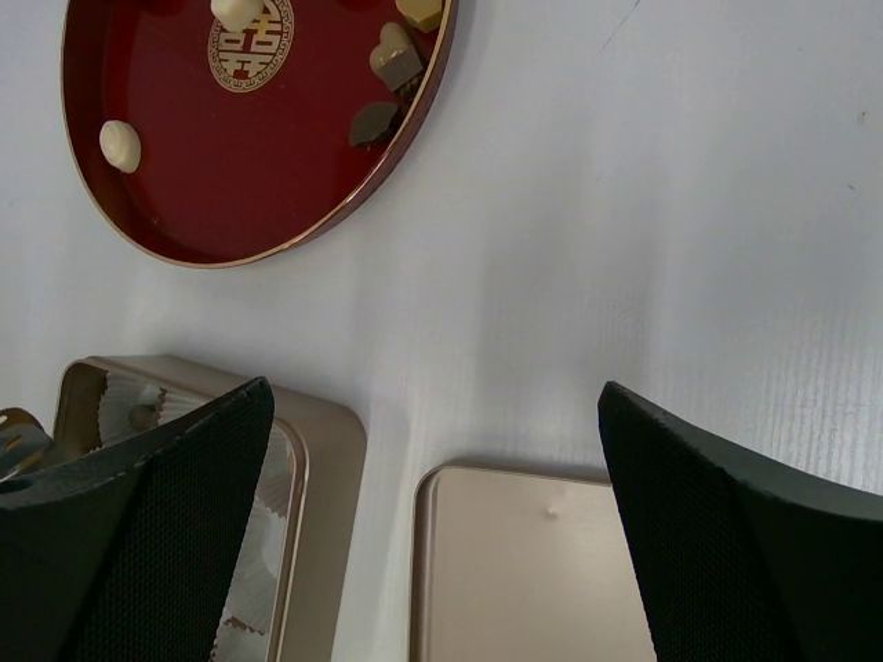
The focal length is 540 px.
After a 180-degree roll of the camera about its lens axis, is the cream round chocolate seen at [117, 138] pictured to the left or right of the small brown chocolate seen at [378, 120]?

Right.

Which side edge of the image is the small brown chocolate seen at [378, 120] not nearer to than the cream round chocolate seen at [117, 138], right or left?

Left.

